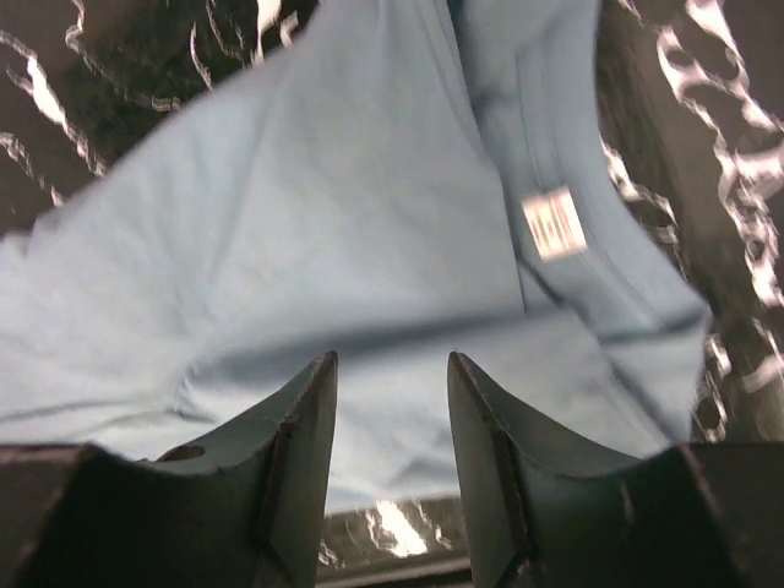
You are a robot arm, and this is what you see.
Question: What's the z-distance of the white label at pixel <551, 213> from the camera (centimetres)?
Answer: Approx. 20.7 centimetres.

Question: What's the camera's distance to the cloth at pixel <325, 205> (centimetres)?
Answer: Approx. 22.7 centimetres.

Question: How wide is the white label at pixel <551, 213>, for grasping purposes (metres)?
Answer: Approx. 0.020 metres.

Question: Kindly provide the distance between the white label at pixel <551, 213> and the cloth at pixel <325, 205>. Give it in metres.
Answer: Approx. 0.103 metres.

